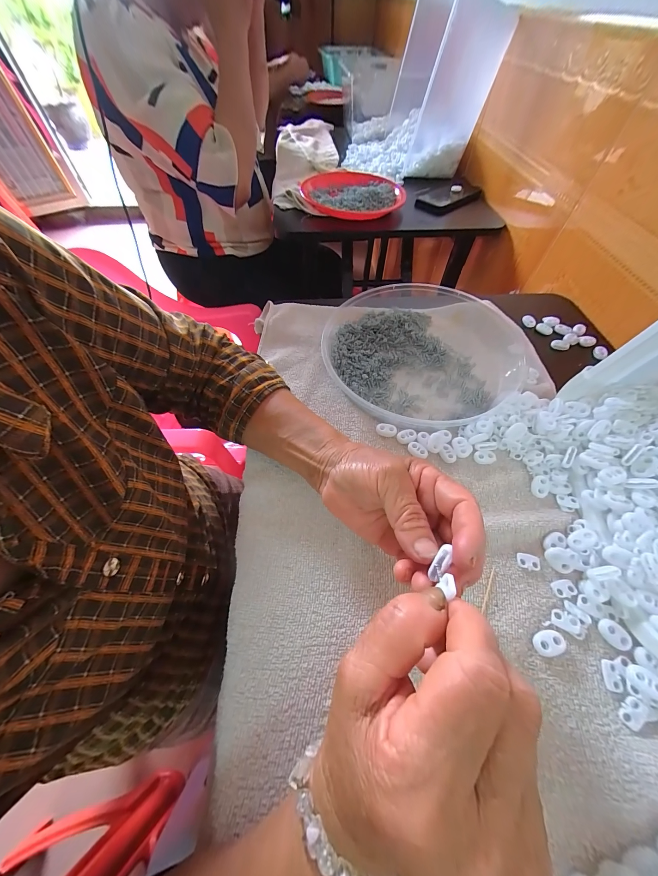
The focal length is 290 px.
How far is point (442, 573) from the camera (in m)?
0.153
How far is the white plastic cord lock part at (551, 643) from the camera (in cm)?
21.4
